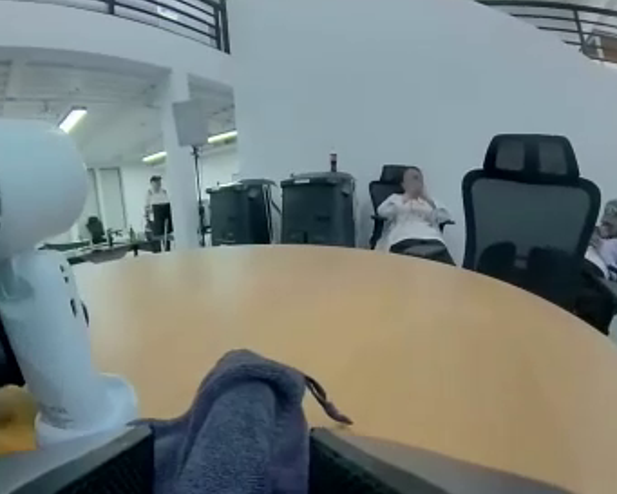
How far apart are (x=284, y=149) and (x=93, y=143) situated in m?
3.520

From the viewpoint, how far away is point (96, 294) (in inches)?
14.16

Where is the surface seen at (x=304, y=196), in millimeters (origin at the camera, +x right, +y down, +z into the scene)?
(-21, -368, 2023)

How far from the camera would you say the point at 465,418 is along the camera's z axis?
15.5 centimetres

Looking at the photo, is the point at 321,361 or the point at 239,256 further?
the point at 239,256

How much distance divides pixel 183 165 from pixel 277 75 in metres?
1.281

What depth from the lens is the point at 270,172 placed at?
2728mm

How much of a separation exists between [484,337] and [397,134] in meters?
2.214

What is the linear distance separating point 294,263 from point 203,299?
23.9 cm

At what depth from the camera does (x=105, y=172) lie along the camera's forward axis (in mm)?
4058

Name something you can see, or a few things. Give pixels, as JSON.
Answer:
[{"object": "fan", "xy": [9, 203]}]

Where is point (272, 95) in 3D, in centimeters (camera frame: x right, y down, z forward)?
(-29.7, -151.5, 260.8)

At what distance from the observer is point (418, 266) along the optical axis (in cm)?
54.0

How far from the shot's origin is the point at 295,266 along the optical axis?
0.529 meters

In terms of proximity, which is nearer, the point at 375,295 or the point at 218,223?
the point at 375,295

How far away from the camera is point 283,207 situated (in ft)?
7.014

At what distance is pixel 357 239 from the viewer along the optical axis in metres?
2.336

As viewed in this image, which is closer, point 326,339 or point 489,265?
point 326,339
